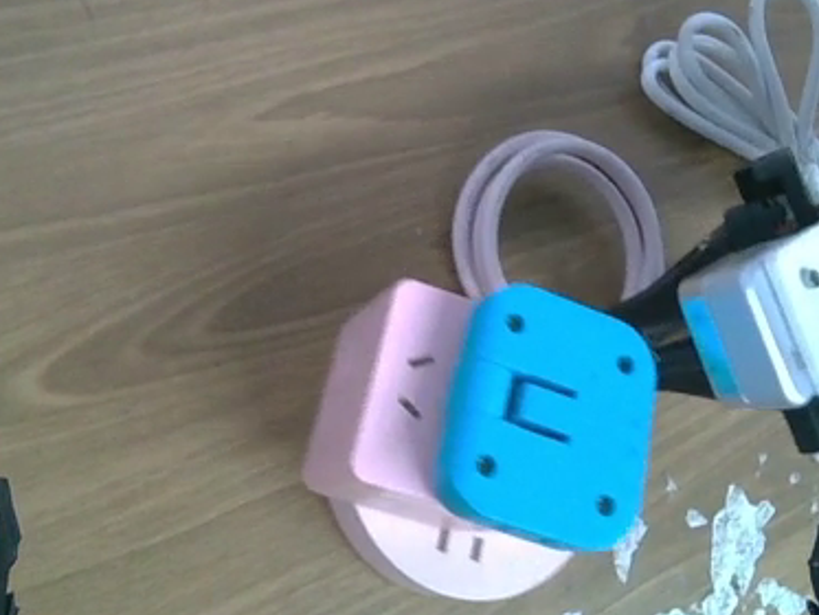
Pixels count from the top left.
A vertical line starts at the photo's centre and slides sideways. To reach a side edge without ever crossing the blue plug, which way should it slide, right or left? left
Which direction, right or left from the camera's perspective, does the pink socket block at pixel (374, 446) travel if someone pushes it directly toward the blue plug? right
